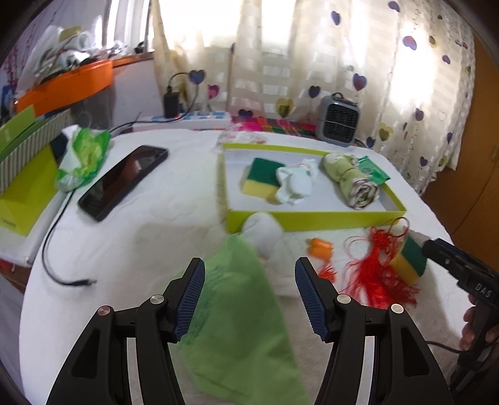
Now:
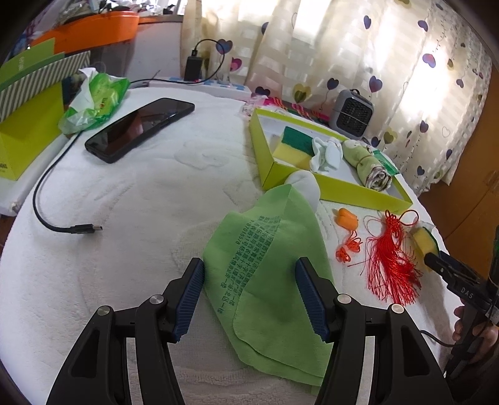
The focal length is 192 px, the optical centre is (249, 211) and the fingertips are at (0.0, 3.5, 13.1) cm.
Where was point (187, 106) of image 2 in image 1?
[162, 152]
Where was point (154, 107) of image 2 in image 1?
[132, 158]
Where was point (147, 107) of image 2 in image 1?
[127, 159]
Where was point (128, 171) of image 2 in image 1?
[113, 229]
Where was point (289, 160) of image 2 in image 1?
[258, 194]
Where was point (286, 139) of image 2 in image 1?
[252, 174]
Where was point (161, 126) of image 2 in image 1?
[139, 179]
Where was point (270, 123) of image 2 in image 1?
[243, 154]
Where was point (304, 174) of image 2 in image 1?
[258, 217]
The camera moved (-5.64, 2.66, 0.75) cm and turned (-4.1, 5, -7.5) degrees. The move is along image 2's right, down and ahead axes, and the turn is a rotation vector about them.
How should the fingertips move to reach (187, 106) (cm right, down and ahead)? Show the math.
Match in image 1: (162, 152)
Lens distortion: large, but it has little effect on this depth
With the camera's turn undone = (162, 152) rotated by (4.1, -5, 7.5) degrees = (148, 121)
Parallax in x = 148 − 187 = -39 px
Pixels from centre = 148 − 249 = -101 px
Depth = (focal length × move right − pixels from centre × move ahead) / parallax = (192 × (-5.64) − (-101) × 0.75) / (-39) = (-1082.88 − (-75.75)) / (-39) = -1007.13 / (-39) = 25.8 cm
Right of the camera ≈ -9.6 cm
Down from the camera ≈ -16.5 cm
From the fingertips = (right, down, depth) − fingertips = (-9.6, -16.5, 25.8) − (0.0, 3.5, 13.1) = (-9.6, -20.0, 12.7) cm
Would the fingertips close on that exact spot? no
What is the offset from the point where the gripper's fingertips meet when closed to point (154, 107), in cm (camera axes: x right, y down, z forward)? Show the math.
Match in image 1: (132, 158)
Lens distortion: large, but it has little effect on this depth
With the camera's turn undone = (132, 158) rotated by (4.1, -5, 7.5) degrees = (114, 122)
Parallax in x = 114 − 154 = -40 px
Pixels from centre = 114 − 249 = -135 px
Depth = (focal length × move right − pixels from centre × move ahead) / parallax = (192 × (-5.64) − (-135) × 0.75) / (-40) = (-1082.88 − (-101.25)) / (-40) = -981.63 / (-40) = 24.5 cm
Right of the camera ≈ -15.0 cm
Down from the camera ≈ -16.6 cm
From the fingertips = (right, down, depth) − fingertips = (-15.0, -16.6, 24.5) − (0.0, 3.5, 13.1) = (-15.0, -20.1, 11.4) cm
Would the fingertips close on that exact spot? no
